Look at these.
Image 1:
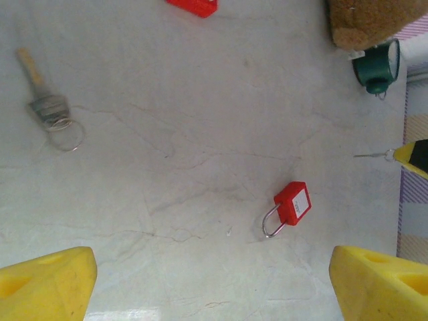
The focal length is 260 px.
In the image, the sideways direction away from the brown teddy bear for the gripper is left.
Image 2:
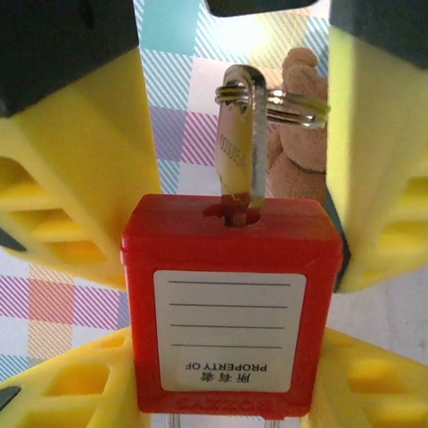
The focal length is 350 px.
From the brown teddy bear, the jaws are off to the left as seen in the photo.
